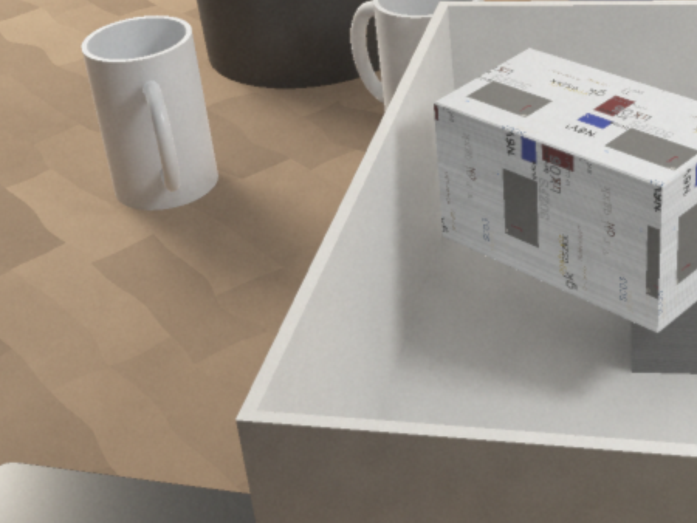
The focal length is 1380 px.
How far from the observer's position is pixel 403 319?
719 millimetres

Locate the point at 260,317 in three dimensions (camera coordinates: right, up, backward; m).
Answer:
(-0.048, -0.031, -0.760)

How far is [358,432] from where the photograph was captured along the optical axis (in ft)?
1.59

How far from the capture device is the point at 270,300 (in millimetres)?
773

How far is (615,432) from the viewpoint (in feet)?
2.11

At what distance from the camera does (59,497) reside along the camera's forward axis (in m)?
0.64

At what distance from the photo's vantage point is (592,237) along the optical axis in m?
0.63

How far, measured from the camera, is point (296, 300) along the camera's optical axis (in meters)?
0.56

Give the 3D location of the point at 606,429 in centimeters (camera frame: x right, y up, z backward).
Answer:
(12.0, -7.8, -64.7)

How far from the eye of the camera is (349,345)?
618mm
